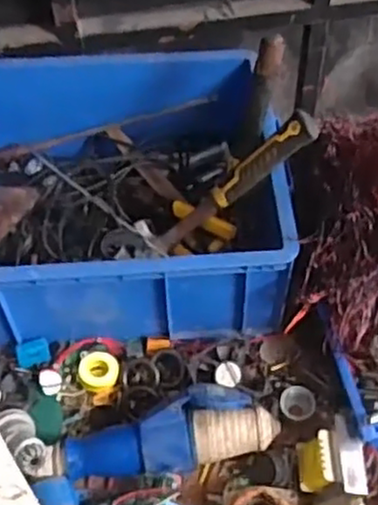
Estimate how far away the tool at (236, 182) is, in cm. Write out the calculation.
Opposite edges: (163, 253), (312, 116)
Physical size parallel to the image plane ≈ 24.7 cm
Size in the image = √((312 − 163)² + (253 − 116)²) = 202 px
Focal length ≈ 700 px
Distance from the camera = focal length × physical size / size in the image = 700 × 24.7 / 202 = 85.6 cm
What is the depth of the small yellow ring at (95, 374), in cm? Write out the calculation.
Opposite edges: (76, 372), (119, 372)
Physical size parallel to the image plane ≈ 5.2 cm
Size in the image = 119 − 76 = 43 px
Distance from the camera = focal length × physical size / size in the image = 700 × 5.2 / 43 = 84.7 cm
